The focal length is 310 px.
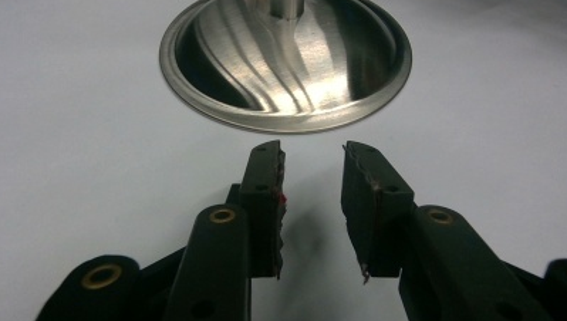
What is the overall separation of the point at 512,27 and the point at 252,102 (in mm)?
181

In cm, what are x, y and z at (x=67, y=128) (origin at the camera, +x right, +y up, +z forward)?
(-10.4, 1.5, 14.7)

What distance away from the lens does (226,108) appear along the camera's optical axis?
0.150 m

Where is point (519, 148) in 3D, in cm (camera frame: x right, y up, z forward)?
(11.0, 0.6, 14.2)

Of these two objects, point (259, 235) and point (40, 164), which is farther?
point (40, 164)

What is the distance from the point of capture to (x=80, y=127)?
148mm

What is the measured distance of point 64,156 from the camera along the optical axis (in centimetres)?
13.8

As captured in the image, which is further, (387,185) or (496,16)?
(496,16)

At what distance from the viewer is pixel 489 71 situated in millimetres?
173

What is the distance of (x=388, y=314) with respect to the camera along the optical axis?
4.01 inches

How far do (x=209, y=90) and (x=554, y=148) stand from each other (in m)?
0.167

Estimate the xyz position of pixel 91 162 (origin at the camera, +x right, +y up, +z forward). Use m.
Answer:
(-0.085, -0.001, 0.136)

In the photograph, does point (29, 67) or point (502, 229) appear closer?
point (502, 229)

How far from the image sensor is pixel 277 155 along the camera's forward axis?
89mm

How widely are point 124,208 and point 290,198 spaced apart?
67 millimetres

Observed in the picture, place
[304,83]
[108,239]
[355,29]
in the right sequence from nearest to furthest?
[108,239], [304,83], [355,29]

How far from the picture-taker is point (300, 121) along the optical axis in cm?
14.7

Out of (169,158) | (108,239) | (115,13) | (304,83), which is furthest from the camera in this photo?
(115,13)

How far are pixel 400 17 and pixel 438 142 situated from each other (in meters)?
0.107

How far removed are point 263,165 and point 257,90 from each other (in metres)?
0.082

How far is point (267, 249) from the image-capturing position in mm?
74

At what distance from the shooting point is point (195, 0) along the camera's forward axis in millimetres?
216

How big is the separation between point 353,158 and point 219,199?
6.3 cm
